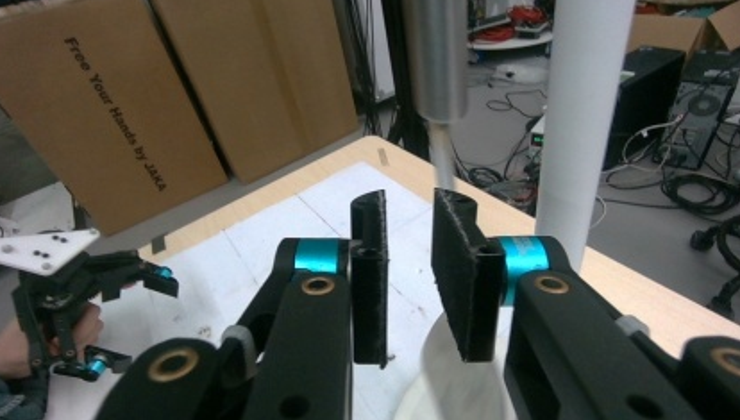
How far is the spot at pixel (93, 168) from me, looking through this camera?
roughly 1.69 m
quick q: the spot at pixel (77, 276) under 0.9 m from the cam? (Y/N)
Y
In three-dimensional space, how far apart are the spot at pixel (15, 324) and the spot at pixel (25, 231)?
roughly 2.03 m
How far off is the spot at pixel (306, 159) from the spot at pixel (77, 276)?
roughly 1.78 m
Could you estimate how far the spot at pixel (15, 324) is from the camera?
roughly 0.38 m
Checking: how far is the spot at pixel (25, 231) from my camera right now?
roughly 1.89 m
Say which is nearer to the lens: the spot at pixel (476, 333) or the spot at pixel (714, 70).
the spot at pixel (476, 333)
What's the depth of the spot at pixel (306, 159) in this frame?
roughly 2.13 m
